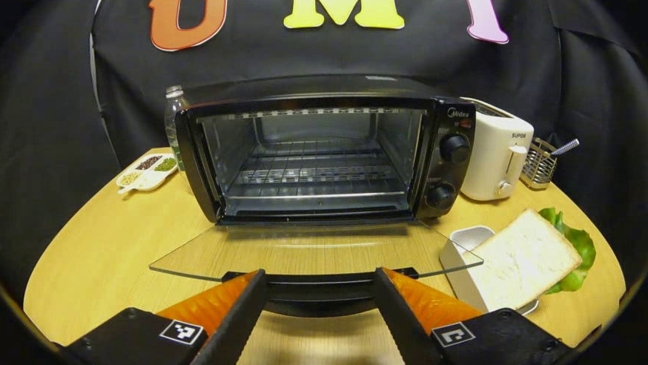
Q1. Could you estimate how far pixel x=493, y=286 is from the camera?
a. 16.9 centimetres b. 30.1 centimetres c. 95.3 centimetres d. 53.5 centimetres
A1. a

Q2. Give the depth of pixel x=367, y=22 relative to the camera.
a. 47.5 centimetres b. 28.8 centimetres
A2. a

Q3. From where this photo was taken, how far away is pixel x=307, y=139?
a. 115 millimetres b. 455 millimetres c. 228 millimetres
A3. b

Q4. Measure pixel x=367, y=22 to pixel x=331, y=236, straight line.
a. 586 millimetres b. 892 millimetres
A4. a

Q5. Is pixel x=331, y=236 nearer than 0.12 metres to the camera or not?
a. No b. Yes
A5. a

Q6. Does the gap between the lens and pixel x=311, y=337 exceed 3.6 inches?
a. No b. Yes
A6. b

